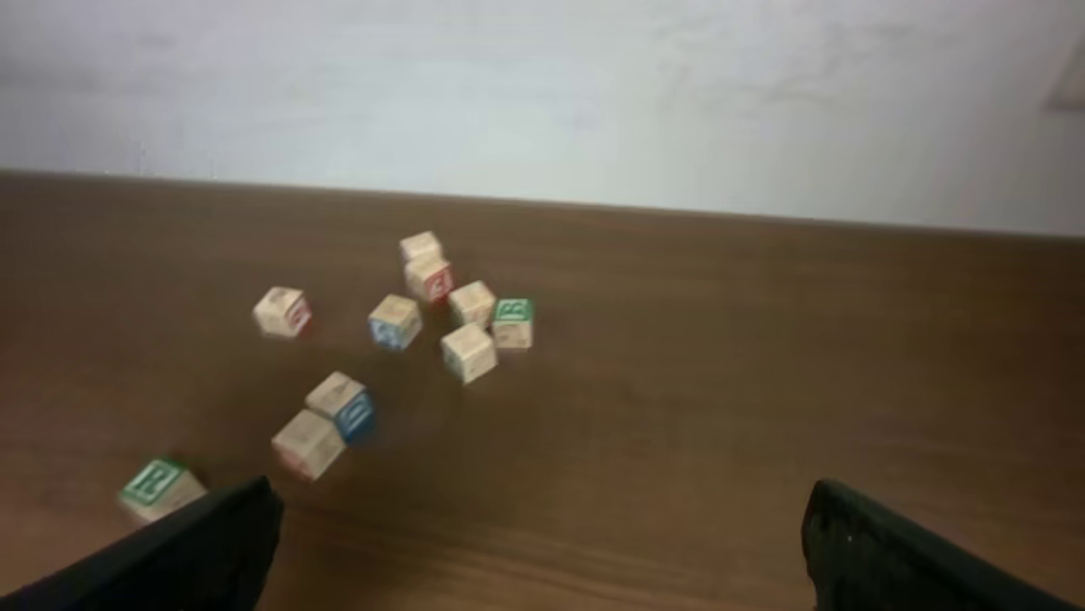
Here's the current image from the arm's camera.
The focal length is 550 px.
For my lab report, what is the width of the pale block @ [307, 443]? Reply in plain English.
It's about 4 cm across.
